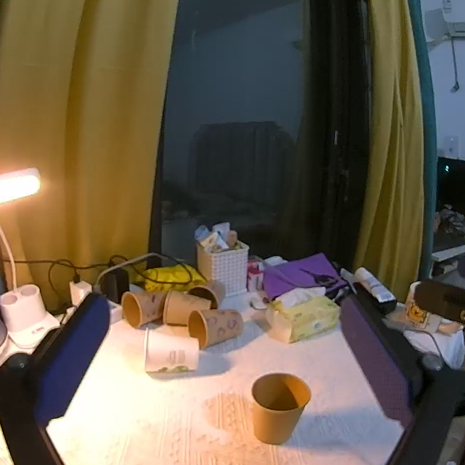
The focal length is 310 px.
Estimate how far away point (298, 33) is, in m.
1.132
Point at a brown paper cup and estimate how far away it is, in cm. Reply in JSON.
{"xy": [212, 327], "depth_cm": 48.4}
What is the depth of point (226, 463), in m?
0.268
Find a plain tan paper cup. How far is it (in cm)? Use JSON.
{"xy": [281, 397], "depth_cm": 33.6}
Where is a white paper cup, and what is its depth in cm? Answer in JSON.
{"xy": [168, 354], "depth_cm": 41.2}
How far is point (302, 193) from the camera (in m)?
1.305
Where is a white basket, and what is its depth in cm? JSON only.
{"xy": [226, 267], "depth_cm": 68.3}
